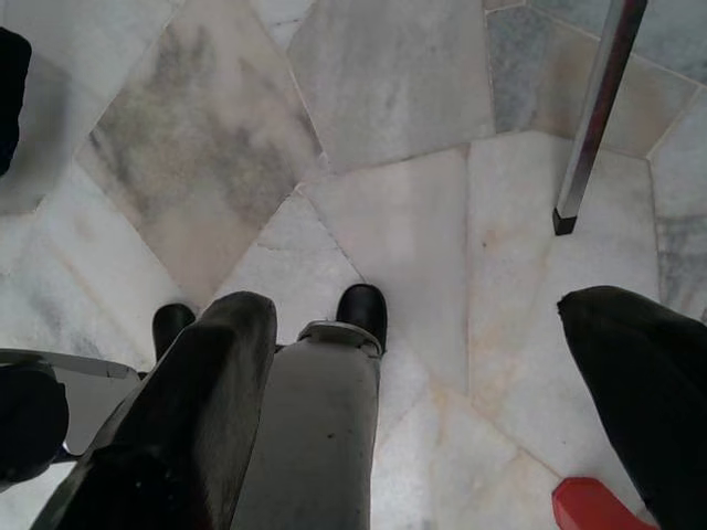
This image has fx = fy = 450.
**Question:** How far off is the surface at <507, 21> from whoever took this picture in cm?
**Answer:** 59.9

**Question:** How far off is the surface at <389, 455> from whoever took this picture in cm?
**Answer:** 62.3

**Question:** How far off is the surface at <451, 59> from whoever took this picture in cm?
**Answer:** 60.7

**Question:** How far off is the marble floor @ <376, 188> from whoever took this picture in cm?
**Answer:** 62.0

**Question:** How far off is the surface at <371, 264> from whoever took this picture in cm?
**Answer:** 62.2

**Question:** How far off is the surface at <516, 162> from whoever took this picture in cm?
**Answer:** 60.3

